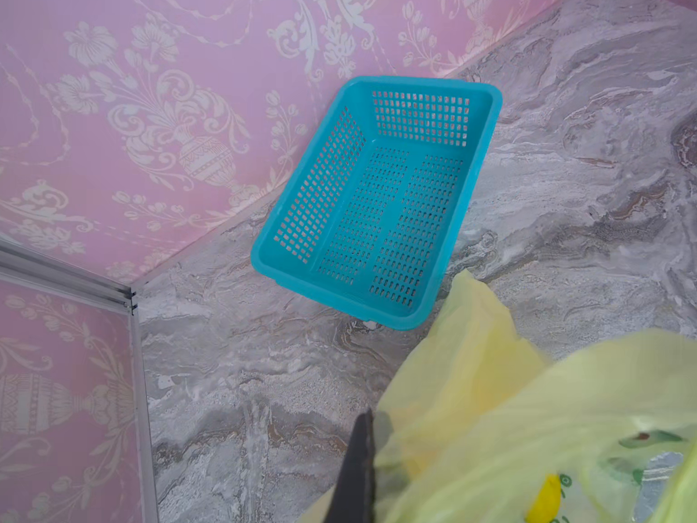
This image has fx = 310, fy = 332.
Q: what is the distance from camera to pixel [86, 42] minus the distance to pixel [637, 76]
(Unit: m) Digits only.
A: -0.069
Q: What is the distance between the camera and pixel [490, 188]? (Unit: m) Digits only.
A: 0.469
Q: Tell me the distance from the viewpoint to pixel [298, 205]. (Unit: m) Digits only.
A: 0.486
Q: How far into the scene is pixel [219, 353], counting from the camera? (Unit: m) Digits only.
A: 0.525
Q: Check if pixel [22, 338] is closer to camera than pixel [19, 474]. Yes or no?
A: no
